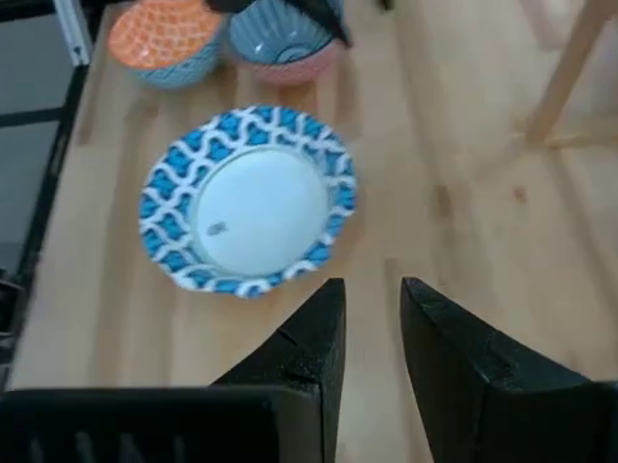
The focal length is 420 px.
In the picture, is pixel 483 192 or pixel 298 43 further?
pixel 298 43

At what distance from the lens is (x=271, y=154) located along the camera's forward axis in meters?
0.40

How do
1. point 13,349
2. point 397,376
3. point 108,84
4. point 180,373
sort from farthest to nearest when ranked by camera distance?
1. point 108,84
2. point 13,349
3. point 180,373
4. point 397,376

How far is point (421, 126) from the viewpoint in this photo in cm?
40.1

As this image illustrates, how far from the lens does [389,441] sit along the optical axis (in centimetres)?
29.1

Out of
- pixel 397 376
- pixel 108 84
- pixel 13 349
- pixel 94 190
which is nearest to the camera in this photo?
pixel 397 376

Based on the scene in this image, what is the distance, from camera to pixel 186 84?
44.9cm

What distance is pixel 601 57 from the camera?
0.40 meters

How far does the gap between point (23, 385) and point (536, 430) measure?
0.41 meters

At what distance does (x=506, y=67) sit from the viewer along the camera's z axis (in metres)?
0.42

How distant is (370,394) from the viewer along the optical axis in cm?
30.7

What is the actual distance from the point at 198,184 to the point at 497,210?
0.27 meters

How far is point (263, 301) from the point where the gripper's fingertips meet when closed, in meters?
0.25

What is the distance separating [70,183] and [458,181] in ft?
1.27

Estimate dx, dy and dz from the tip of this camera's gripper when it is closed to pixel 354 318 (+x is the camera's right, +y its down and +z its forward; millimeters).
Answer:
(18, 51, 225)

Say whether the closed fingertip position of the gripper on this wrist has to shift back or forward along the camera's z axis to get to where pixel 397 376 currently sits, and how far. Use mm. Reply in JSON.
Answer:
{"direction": "forward", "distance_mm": 200}

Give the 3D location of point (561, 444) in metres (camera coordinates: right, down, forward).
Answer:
(0.028, 0.023, 0.044)

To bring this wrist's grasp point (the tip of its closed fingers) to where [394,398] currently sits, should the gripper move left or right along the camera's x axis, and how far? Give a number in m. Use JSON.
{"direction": "right", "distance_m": 0.044}

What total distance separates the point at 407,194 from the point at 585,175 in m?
0.16

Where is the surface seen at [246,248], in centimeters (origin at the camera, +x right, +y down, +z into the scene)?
(-5.4, 1.5, 37.5)

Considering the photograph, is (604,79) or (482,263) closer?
(482,263)

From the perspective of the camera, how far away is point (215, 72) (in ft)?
1.58

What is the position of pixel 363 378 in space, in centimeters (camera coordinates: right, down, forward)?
(4.1, 11.1, 31.2)

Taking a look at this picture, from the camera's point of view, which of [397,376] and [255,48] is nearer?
[397,376]

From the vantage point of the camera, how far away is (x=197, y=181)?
1.317 feet

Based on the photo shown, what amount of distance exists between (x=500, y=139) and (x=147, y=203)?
0.32 metres

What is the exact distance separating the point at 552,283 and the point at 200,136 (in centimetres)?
32.8
